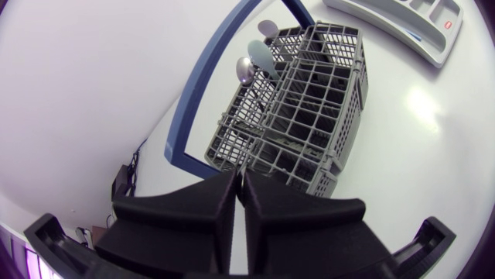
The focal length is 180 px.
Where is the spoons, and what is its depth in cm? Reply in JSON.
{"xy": [247, 69], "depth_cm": 22.1}
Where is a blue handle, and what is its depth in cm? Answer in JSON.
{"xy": [199, 88], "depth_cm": 11.4}
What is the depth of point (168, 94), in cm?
64.4
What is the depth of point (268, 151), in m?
0.172
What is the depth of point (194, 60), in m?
0.593
